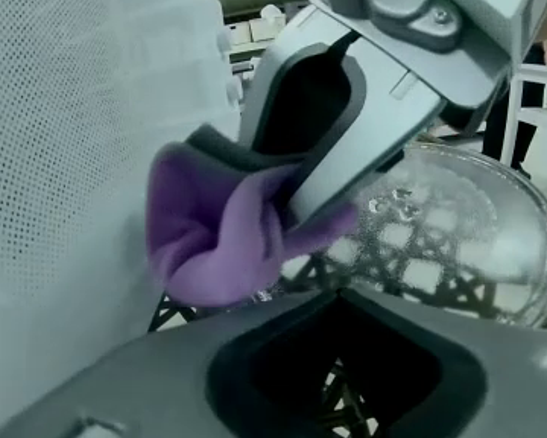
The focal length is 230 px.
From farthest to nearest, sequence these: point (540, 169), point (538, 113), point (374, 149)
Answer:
point (540, 169) > point (538, 113) > point (374, 149)

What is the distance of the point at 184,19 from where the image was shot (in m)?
0.182

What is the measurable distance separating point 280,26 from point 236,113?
1372 mm

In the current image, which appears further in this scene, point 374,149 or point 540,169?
point 540,169

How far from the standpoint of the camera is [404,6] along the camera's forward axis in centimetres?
6.5

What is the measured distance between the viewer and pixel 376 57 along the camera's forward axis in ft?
0.294

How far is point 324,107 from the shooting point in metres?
0.134

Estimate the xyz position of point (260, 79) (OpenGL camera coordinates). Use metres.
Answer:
(-0.012, 0.085, -0.129)

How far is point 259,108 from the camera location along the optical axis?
0.133 m

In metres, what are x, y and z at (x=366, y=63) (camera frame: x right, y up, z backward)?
(0.044, 0.079, -0.093)

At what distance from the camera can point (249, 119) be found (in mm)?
137

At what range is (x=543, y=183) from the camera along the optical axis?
864 mm

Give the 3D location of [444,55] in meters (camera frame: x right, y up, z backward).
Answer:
(0.075, 0.074, -0.069)

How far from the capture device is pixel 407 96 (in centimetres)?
8.6

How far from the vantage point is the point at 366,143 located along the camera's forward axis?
10.1 cm

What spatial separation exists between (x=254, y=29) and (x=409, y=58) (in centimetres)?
164.0

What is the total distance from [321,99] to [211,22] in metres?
0.252

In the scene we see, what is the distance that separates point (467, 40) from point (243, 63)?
158.3 cm

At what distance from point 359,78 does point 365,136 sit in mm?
31

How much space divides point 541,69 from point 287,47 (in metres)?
1.098

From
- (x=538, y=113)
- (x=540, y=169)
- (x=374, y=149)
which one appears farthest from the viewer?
(x=540, y=169)
